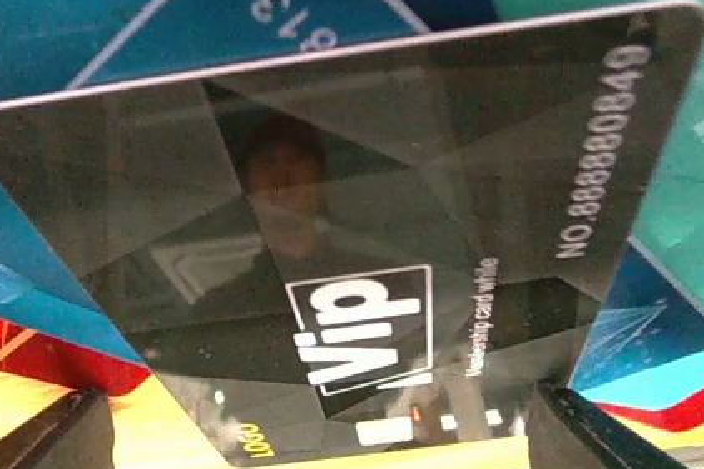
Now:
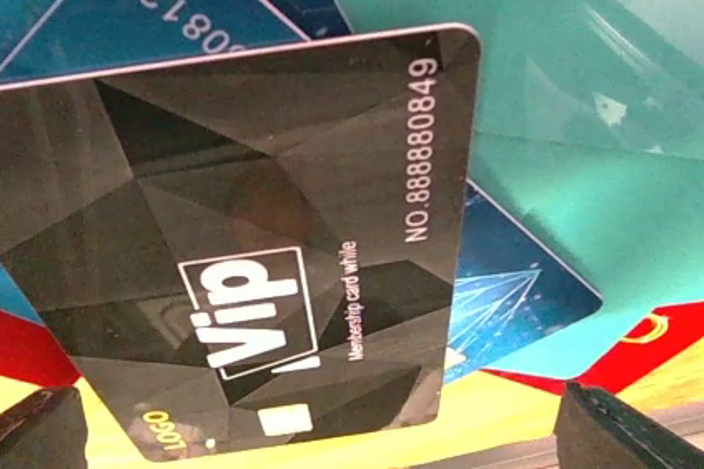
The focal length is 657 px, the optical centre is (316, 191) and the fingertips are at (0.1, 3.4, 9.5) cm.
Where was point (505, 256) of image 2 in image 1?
[625, 293]
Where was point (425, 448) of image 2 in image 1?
[489, 464]
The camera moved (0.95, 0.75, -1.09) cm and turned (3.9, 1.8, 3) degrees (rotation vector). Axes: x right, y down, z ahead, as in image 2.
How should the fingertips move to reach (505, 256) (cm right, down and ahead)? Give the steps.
Match in image 1: (625, 293)
Lens distortion: small
Corrected for the turn = (625, 293) rotated by (-3.9, -1.8, -3) degrees = (610, 322)
Shift in x = 610 - 505 = 105 px
Pixels from centre = 610 - 316 = 294 px
Depth = (focal length × move right - pixels from centre × move ahead) / shift = (657 × 0.95 - 294 × (-1.09)) / 105 = (624.15 - (-320.46)) / 105 = 944.61 / 105 = 9.0 cm
Right of the camera = (x - centre x) × depth / focal length = (505 - 316) × 9.0 / 657 = 2.6 cm
Down from the camera = (y - centre y) × depth / focal length = (256 - 191) × 9.0 / 657 = 0.9 cm
From the fingertips = (right, down, depth) - fingertips = (2.6, 0.9, 9.0) - (0.1, 3.4, 9.5) = (2.5, -2.5, -0.5) cm
Between the fingers? no
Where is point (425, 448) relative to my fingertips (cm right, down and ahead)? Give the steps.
Match in image 1: (489, 464)
Lens distortion: small
Corrected for the turn = (489, 464) rotated by (-3.9, -1.8, -3) degrees = (488, 506)
Shift in x = 488 - 425 = 63 px
Pixels from centre = 488 - 316 = 172 px
Depth = (focal length × move right - pixels from centre × move ahead) / shift = (657 × 0.95 - 172 × (-1.09)) / 63 = (624.15 - (-187.48)) / 63 = 811.63 / 63 = 12.9 cm
Right of the camera = (x - centre x) × depth / focal length = (425 - 316) × 12.9 / 657 = 2.1 cm
Down from the camera = (y - centre y) × depth / focal length = (448 - 191) × 12.9 / 657 = 5.0 cm
From the fingertips = (right, down, depth) - fingertips = (2.1, 5.0, 12.9) - (0.1, 3.4, 9.5) = (2.0, 1.6, 3.4) cm
Between the fingers? no
